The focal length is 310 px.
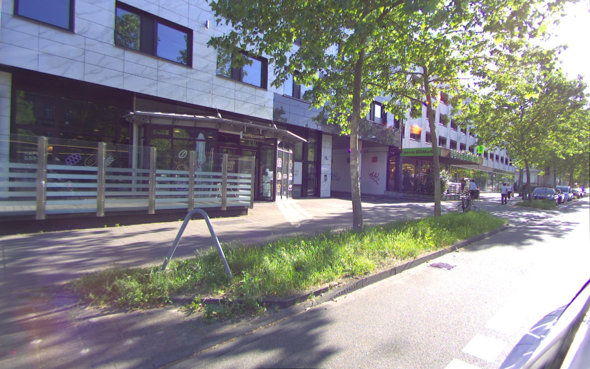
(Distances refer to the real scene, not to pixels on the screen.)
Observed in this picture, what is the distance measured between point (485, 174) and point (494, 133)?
2641 centimetres

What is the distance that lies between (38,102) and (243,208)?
830 centimetres

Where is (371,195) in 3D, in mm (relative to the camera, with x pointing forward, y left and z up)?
(25342, -6732, -1138)

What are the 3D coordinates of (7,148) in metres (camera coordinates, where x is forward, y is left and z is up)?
(9.75, 9.08, 1.01)

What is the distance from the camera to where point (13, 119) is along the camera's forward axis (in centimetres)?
1014

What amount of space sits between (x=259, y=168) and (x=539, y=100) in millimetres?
19184

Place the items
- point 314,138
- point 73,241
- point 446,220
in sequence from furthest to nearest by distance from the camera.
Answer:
1. point 314,138
2. point 446,220
3. point 73,241

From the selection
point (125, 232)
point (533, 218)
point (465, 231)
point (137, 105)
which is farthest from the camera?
point (533, 218)

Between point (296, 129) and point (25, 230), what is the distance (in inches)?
572

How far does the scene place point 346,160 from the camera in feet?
98.3

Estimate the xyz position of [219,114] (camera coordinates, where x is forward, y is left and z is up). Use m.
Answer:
(12.87, 3.02, 2.70)

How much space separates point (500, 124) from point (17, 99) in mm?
28653

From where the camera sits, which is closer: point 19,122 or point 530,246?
point 530,246

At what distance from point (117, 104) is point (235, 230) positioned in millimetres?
8197

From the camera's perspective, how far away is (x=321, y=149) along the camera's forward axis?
814 inches

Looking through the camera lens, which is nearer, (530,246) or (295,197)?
(530,246)

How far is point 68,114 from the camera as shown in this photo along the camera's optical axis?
1179 cm

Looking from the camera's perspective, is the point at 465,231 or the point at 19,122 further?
the point at 19,122

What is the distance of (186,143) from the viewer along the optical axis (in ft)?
41.2

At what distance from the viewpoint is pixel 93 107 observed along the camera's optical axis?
1250 centimetres

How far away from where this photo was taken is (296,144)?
20.5m

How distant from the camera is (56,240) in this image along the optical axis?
6.15 m

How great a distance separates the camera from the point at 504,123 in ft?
85.3
